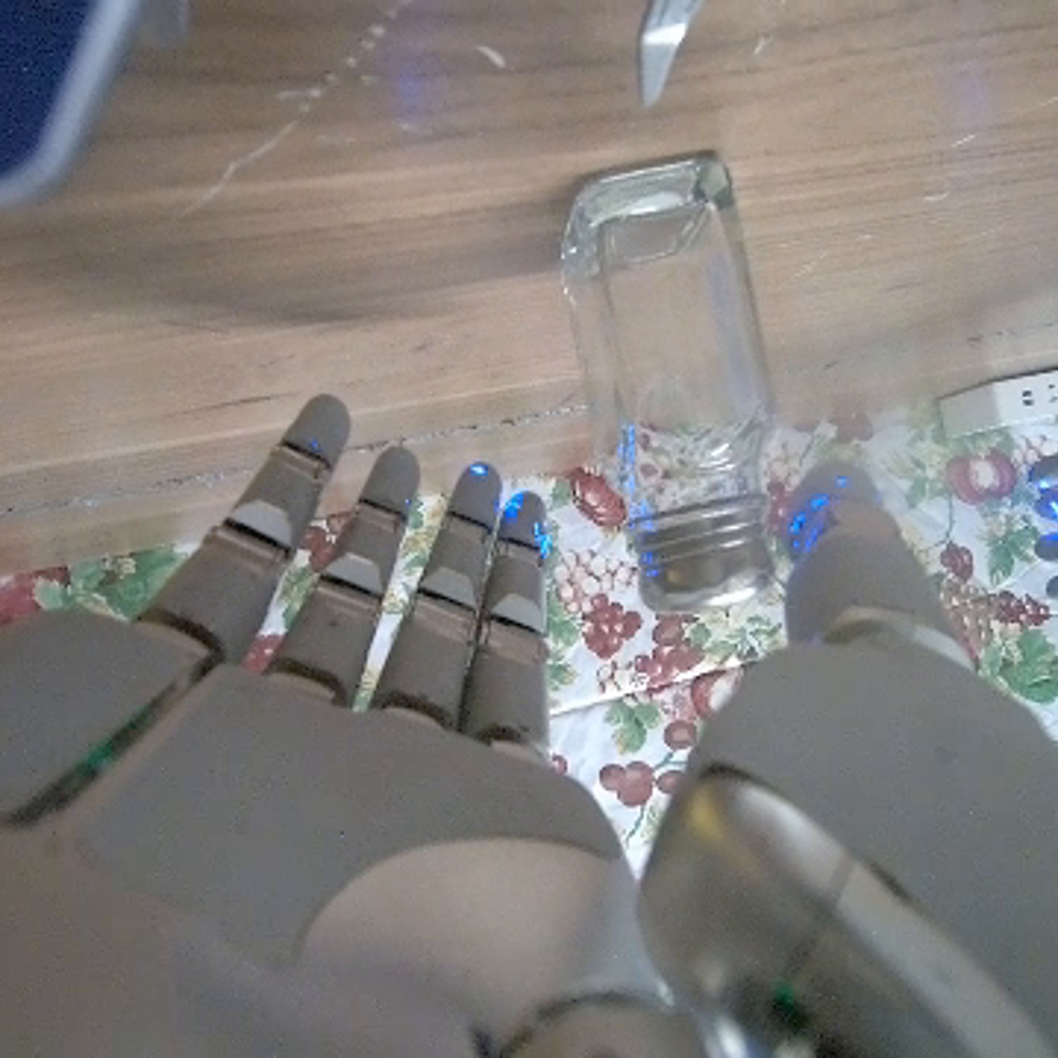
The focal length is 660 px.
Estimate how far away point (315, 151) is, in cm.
12.6
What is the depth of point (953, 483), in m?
0.75
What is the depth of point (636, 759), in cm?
65.9
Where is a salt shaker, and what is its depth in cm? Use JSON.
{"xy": [653, 265], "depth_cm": 15.4}
